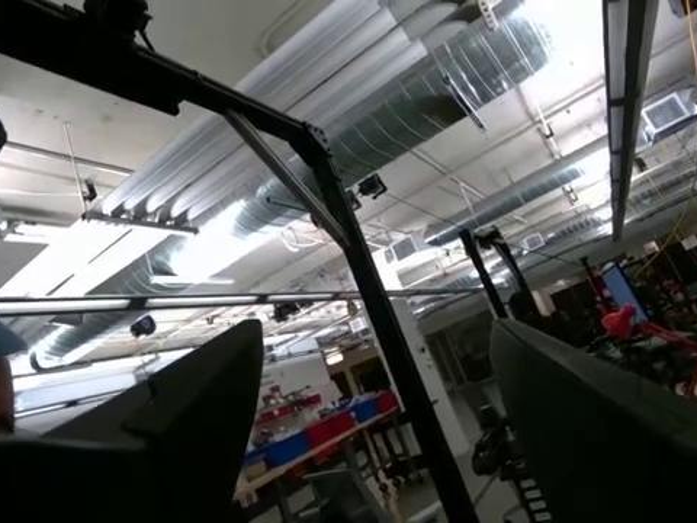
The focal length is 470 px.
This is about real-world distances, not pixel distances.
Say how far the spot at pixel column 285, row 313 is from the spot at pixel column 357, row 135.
About 9.6 ft

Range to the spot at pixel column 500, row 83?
About 8.4 ft

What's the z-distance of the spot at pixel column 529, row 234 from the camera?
About 18.2 ft

